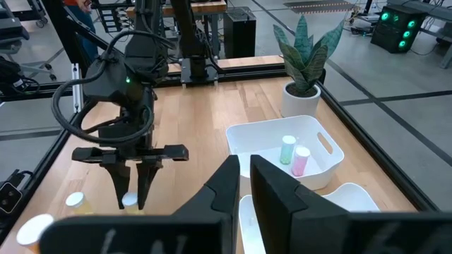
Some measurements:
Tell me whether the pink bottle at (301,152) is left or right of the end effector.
Looks like right.
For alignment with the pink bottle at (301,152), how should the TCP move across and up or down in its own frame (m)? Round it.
It's 0.13m right and 0.14m down in the gripper's frame.
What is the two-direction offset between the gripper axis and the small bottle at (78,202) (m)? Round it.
Shift 0.25m left and 0.19m down.
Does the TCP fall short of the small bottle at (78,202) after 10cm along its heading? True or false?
True
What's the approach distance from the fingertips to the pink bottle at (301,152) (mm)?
Estimated 289mm.
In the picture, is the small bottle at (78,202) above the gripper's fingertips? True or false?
False.
